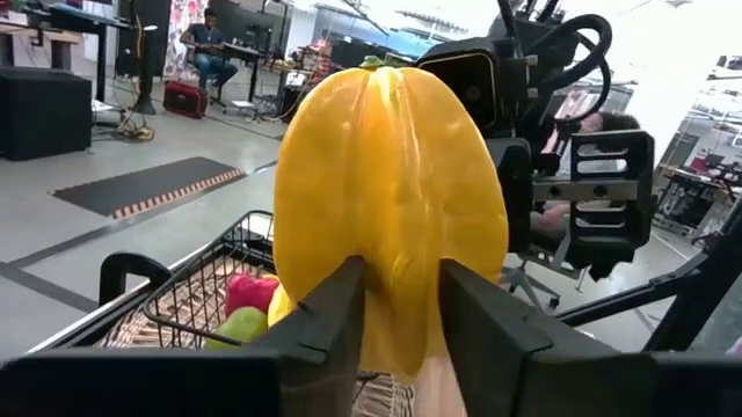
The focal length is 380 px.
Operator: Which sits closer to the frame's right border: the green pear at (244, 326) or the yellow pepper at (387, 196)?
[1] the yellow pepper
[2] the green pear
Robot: [1] the yellow pepper
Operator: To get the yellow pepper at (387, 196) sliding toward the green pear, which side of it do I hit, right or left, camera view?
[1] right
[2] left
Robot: [1] right
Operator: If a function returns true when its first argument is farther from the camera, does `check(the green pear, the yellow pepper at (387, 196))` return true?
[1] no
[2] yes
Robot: [2] yes
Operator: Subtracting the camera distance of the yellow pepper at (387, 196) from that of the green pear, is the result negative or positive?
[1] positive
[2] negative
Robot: [1] positive
